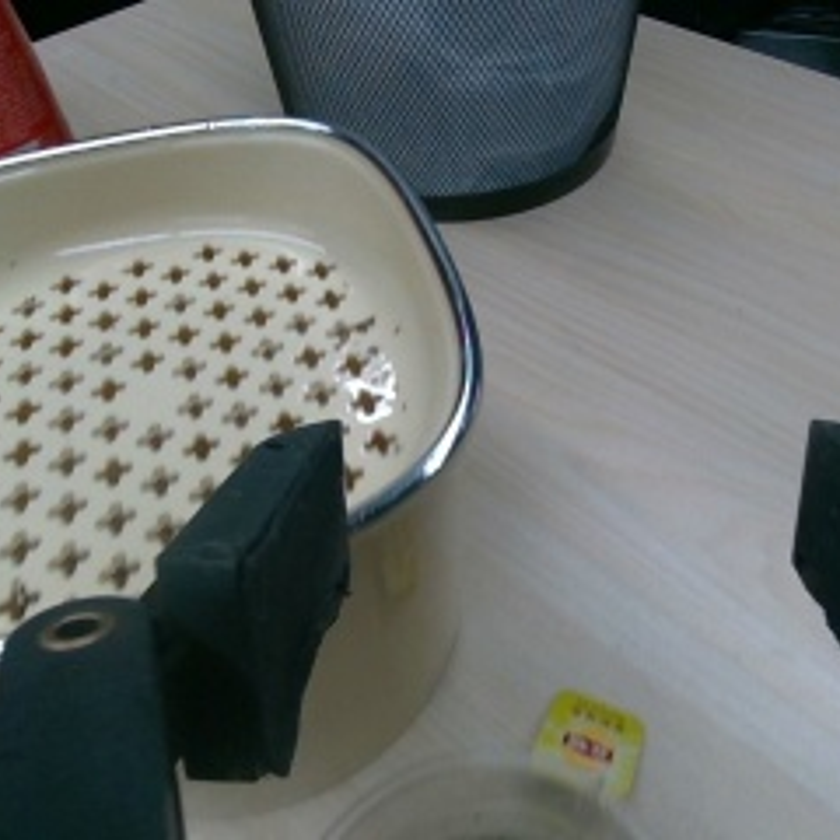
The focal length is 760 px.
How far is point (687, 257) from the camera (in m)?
0.37
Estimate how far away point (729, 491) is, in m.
0.28
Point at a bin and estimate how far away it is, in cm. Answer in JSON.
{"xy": [449, 89], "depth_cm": 34.0}
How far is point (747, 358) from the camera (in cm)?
32.9
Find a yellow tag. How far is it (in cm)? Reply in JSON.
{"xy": [582, 733], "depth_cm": 22.7}
